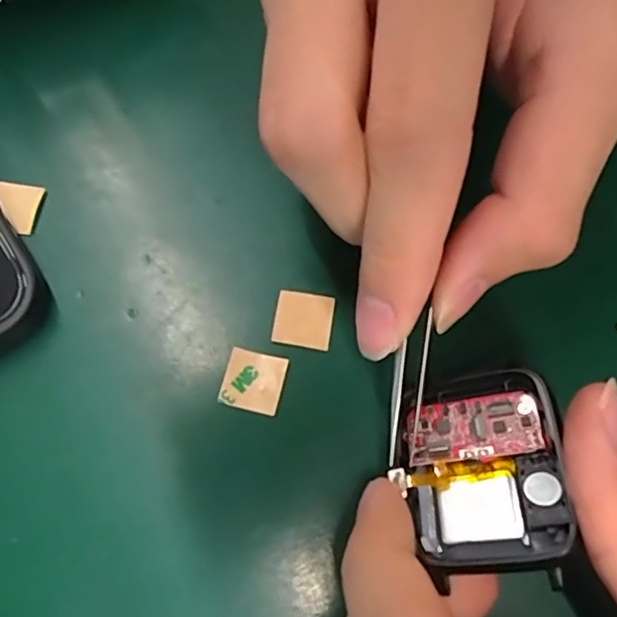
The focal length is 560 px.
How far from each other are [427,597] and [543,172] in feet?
0.280

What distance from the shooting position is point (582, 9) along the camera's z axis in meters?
0.116

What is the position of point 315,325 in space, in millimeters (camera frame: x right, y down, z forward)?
(2, 5, 151)

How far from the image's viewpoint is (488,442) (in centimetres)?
12.6

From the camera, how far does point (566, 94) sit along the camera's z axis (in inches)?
4.60

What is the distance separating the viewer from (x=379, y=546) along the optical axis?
10.5cm

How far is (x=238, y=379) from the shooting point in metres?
0.145

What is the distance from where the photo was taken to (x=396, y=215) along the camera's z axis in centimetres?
11.3

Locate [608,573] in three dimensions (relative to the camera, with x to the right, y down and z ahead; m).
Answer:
(0.054, 0.048, 0.099)

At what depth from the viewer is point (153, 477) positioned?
0.214 meters

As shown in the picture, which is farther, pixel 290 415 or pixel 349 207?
pixel 290 415

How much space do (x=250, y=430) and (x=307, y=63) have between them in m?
0.158

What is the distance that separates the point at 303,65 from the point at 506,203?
0.165 feet

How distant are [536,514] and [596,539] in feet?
0.041

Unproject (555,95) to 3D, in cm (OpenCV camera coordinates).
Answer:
(5.1, -4.4, 11.7)

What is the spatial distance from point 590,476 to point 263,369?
7.9 cm

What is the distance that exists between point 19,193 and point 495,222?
0.131m

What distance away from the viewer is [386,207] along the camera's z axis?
11.3 cm

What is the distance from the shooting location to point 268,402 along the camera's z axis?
0.470 feet
